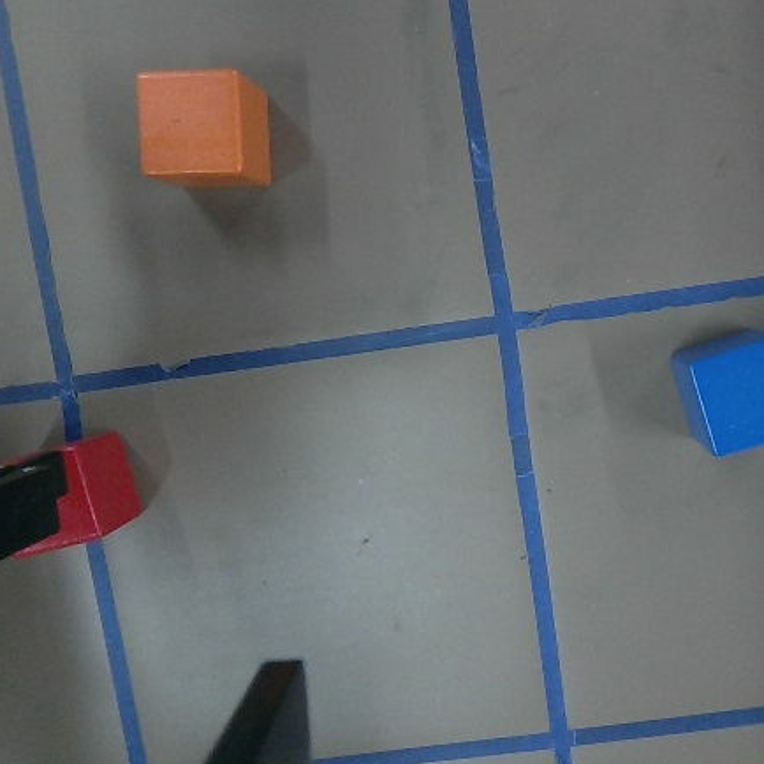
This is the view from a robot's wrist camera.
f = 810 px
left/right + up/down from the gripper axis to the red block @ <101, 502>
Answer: Left by 212 mm, then down by 29 mm.
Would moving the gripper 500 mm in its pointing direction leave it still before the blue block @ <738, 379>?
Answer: No.
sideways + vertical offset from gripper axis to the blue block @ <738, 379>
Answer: Right by 107 mm, then up by 36 mm.
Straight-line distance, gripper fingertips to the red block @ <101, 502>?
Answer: 333 mm.
